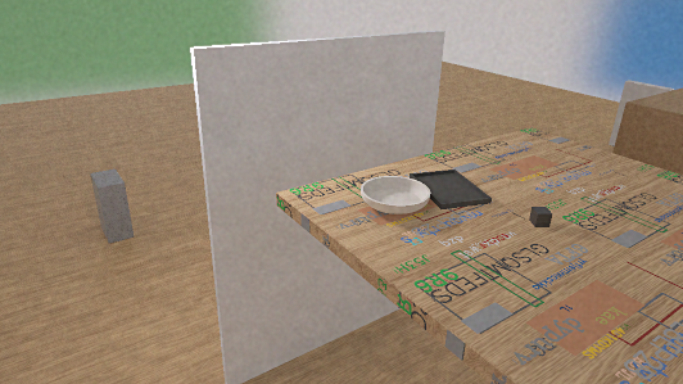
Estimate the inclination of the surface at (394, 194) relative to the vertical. approximately 88°
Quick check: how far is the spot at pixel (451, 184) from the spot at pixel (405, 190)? approximately 0.10 m
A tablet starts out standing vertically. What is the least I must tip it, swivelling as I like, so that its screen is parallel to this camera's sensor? approximately 26°
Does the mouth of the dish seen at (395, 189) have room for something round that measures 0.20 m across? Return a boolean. false
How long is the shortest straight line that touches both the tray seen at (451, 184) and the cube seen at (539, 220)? approximately 0.08 m
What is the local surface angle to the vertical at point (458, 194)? approximately 86°
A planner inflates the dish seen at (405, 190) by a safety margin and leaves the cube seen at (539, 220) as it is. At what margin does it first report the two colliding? approximately 0.17 m
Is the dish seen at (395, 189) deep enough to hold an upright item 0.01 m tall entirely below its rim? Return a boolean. true
